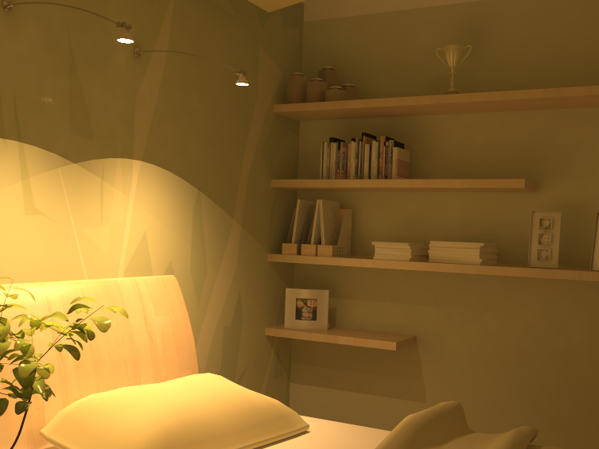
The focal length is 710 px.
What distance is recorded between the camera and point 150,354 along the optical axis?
2707mm

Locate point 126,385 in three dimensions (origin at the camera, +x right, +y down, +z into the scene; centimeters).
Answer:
(-63, 59, 256)

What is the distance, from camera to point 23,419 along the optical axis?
1.82m

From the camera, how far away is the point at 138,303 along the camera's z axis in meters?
2.74

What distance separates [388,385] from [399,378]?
0.25 feet

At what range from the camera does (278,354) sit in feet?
12.9

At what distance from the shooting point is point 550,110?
3415mm

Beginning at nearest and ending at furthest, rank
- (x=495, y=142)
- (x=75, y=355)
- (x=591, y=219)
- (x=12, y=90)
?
(x=75, y=355) < (x=12, y=90) < (x=591, y=219) < (x=495, y=142)

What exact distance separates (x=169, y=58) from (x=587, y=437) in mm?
2582

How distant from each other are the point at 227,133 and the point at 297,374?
1477 mm

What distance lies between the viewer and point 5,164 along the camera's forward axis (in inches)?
91.5

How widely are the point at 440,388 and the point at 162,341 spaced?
5.17 ft

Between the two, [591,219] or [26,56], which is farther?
[591,219]

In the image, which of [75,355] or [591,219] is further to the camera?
[591,219]

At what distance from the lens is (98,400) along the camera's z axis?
219 centimetres

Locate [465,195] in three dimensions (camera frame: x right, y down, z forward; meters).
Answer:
(0.85, -0.15, 3.60)

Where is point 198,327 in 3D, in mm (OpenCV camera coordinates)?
(-469, 477, 3264)

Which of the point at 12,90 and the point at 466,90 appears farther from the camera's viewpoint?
the point at 466,90

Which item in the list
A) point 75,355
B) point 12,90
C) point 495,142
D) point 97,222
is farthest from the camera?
point 495,142

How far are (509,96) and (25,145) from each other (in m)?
2.07

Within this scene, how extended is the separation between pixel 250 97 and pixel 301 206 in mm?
631

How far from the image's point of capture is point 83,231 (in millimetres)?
2629

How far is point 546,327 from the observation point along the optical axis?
11.1 ft
